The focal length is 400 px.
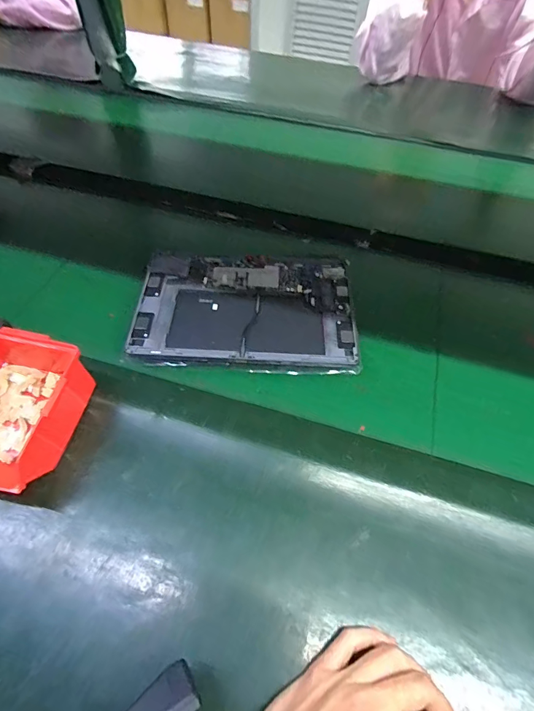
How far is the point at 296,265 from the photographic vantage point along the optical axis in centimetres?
52.3

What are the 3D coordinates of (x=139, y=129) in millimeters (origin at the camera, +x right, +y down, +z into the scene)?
(-303, -536, 944)

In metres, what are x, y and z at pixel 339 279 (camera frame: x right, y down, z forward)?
(0.092, -0.096, 0.507)

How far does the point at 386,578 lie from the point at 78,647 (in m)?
0.250

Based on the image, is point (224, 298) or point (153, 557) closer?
point (153, 557)

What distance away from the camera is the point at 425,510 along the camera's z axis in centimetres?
36.5

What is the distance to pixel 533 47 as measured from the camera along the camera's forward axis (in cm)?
78.8

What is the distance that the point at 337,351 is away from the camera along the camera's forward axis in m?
0.441

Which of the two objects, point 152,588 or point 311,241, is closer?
point 152,588

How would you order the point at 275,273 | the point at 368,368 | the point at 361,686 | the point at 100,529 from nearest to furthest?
the point at 361,686 < the point at 100,529 < the point at 368,368 < the point at 275,273

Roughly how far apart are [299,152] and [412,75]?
33.1 cm

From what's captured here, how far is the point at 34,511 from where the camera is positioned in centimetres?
36.1

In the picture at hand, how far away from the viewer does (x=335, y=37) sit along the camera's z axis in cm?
210.4

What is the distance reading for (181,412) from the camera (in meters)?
0.411

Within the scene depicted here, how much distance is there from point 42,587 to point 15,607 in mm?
22

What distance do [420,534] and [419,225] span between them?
1013 mm

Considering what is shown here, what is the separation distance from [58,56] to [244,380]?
130.2cm

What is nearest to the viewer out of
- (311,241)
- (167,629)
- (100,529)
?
(167,629)

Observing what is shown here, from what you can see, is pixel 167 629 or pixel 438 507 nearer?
pixel 167 629

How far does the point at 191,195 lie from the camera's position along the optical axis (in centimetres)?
65.6

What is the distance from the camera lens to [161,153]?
1.022m

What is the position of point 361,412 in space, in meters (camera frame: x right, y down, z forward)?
(0.101, 0.060, 0.424)

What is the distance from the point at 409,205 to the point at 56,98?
1214mm
